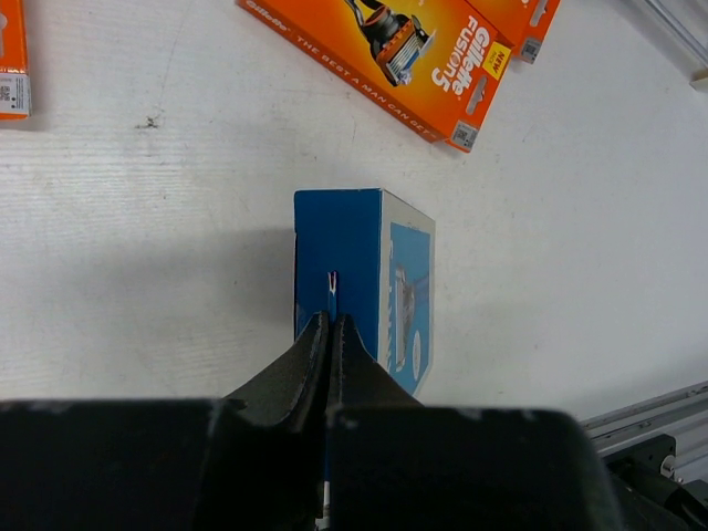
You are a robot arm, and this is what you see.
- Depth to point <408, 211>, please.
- 21.2 centimeters
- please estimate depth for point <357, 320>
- 15.7 centimeters
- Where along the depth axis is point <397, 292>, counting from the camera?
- 18.6 centimeters
